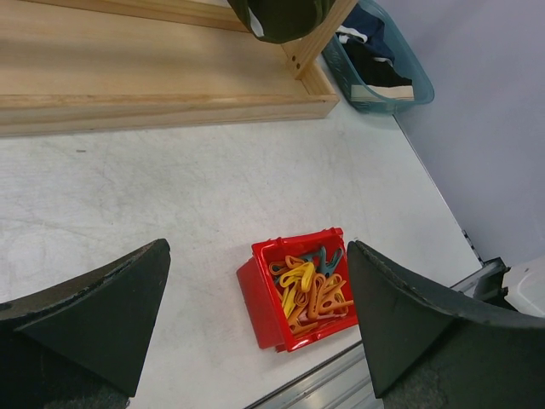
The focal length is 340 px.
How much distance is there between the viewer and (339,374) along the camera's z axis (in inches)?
17.32

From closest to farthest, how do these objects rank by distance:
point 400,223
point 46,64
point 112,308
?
point 112,308 < point 46,64 < point 400,223

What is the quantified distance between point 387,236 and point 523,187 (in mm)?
346

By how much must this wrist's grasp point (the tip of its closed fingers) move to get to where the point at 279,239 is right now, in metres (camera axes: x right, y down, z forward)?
(0.016, 0.020, 0.244)

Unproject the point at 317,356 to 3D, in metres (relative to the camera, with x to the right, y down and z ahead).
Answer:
(0.061, 0.194, 0.436)

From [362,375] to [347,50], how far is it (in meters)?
0.667

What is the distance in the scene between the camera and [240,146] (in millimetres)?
538

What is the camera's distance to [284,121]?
2.038ft

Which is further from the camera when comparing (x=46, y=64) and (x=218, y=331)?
(x=46, y=64)

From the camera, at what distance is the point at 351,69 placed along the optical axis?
70.9 centimetres

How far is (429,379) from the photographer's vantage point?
73 millimetres

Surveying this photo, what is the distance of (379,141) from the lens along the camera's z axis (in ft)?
2.464

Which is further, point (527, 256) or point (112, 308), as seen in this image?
point (527, 256)

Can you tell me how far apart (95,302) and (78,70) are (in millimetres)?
473

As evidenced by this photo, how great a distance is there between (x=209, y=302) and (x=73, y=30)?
431 mm

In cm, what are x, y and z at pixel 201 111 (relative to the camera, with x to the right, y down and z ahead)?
(-10.1, -14.1, 48.6)

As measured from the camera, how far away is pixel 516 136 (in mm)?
698

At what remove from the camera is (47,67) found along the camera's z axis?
0.430 metres

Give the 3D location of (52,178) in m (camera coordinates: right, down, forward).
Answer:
(-0.248, -0.034, 0.377)

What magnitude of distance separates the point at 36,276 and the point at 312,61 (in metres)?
0.580

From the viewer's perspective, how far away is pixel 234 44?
0.647 m

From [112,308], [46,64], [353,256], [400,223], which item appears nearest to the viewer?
[112,308]

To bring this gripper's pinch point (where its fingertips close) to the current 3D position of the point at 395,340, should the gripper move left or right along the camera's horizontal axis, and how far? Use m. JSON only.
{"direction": "right", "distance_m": 0.040}

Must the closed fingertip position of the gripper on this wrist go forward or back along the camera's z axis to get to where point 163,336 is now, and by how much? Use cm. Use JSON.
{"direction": "forward", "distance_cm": 20.9}

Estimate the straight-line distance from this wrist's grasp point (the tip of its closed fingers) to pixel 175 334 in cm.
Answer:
26.7

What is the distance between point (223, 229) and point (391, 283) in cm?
37.2

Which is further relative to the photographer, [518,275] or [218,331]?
[518,275]
